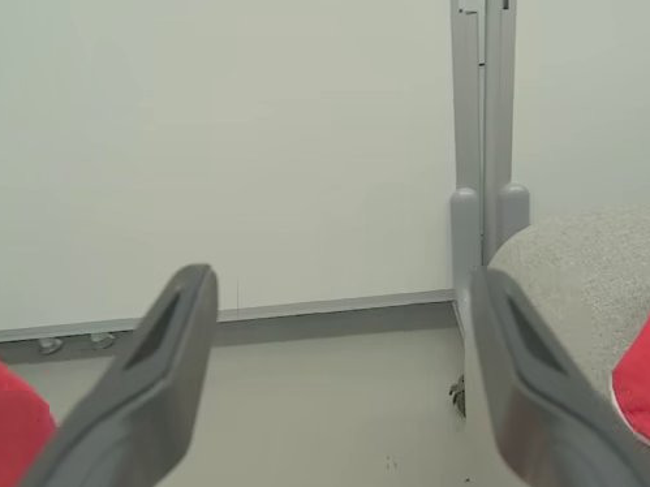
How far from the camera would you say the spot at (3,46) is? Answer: about 0.788 m
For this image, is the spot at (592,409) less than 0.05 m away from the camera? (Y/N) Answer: N
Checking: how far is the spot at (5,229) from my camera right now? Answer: about 0.902 m
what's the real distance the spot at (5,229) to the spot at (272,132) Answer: about 0.413 m
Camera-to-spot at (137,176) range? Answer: about 0.864 m
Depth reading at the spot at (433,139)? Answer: about 0.836 m
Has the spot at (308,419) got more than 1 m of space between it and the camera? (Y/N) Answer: N
